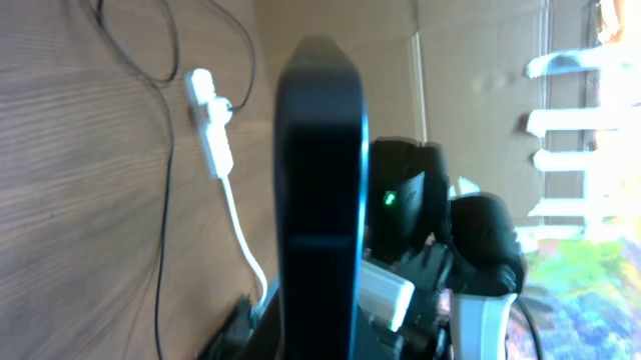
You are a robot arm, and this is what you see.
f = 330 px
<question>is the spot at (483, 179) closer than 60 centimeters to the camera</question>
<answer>no</answer>
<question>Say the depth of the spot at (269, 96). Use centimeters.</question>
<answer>The depth is 99.1 centimeters.</answer>
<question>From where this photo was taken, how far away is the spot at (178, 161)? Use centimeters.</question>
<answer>57.6 centimeters or so.</answer>
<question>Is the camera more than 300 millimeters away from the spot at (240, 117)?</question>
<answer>yes</answer>
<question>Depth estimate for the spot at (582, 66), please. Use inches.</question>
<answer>The spot at (582, 66) sits about 31.8 inches away.</answer>
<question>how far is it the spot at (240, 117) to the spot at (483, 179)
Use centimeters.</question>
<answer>The distance is about 70.1 centimeters.</answer>
